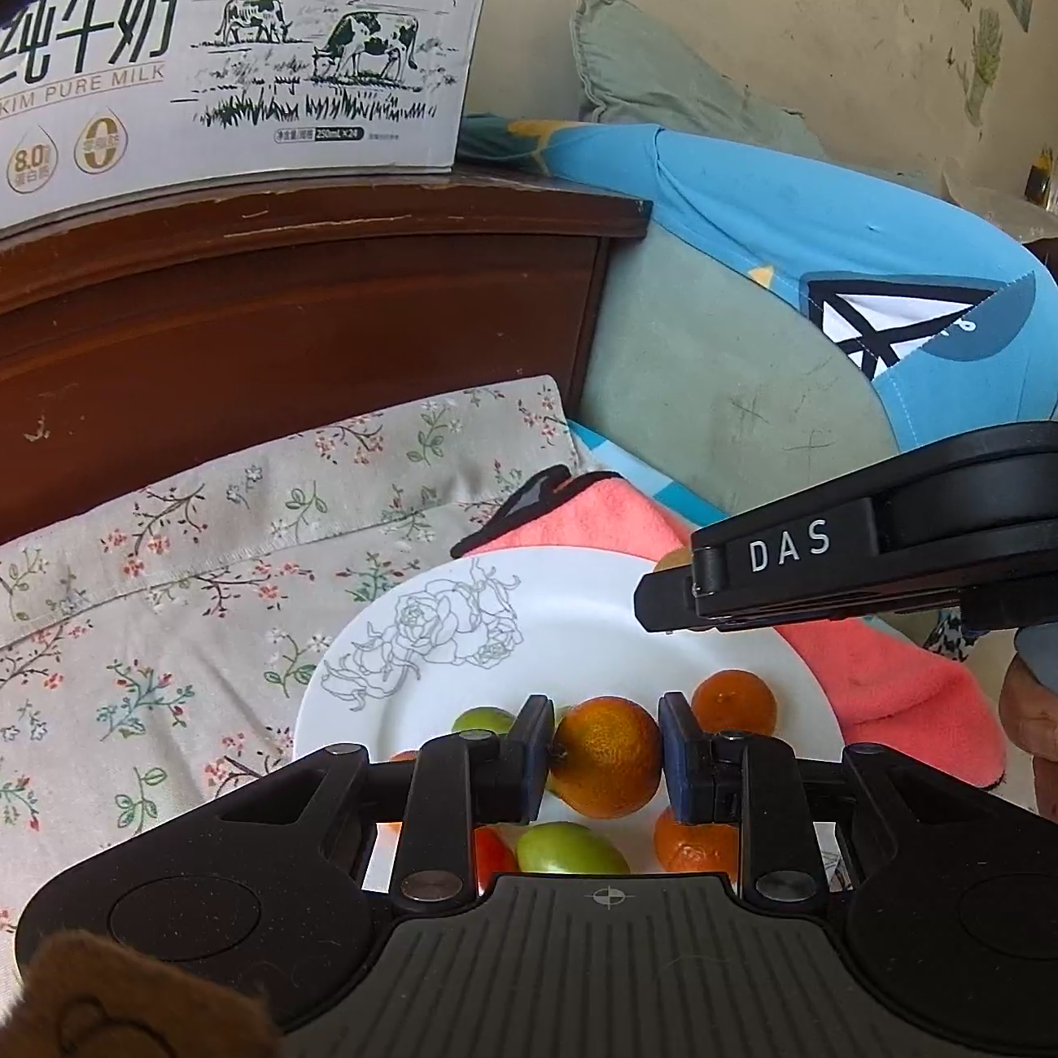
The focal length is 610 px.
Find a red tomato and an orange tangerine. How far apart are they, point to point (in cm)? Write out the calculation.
Red tomato: at (493, 851), depth ≈ 16.3 cm
Orange tangerine: at (607, 755), depth ≈ 12.7 cm
Offset in the image plane ≈ 5.6 cm
Depth offset = 16.3 - 12.7 = 3.6 cm
Total distance = √(offset in the image plane² + depth offset²) = √(5.6² + 3.6²) = 6.7 cm
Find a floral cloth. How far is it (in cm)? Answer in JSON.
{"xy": [163, 587], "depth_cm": 24.1}
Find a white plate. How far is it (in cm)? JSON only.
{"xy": [546, 619], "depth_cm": 26.2}
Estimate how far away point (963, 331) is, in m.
0.258
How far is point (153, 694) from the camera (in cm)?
19.2
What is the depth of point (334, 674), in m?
0.210
